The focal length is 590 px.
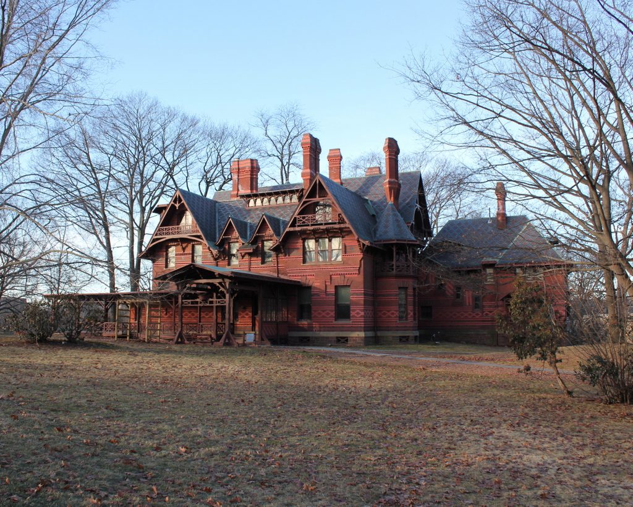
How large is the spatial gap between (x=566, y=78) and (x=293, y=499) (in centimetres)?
1017

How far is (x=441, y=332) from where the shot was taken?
3862 centimetres

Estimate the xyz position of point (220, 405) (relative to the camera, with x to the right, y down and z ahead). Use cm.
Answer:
(-193, 306, 1186)

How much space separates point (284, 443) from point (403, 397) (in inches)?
221

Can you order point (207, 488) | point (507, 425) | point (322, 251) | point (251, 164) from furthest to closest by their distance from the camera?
1. point (251, 164)
2. point (322, 251)
3. point (507, 425)
4. point (207, 488)

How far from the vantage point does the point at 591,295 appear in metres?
12.9

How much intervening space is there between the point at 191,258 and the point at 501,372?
2364 centimetres

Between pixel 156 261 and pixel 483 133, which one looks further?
pixel 156 261

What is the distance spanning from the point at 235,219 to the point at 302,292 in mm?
6411

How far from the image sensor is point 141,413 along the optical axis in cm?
1027

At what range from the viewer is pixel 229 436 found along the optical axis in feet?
30.8

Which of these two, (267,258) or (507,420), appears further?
(267,258)

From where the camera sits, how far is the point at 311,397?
13.5 metres

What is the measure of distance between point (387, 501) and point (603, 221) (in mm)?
8348

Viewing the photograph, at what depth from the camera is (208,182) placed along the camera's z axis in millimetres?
52906

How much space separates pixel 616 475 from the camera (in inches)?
322

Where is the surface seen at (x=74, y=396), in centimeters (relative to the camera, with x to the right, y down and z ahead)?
(-459, 272, 1115)

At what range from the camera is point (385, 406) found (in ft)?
42.4

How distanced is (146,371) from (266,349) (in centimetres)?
1077

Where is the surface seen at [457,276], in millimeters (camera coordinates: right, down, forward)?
(8692, 1433, 36312)

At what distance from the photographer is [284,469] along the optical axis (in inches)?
314

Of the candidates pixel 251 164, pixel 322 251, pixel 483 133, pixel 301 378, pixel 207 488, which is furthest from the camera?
pixel 251 164

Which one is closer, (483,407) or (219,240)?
(483,407)
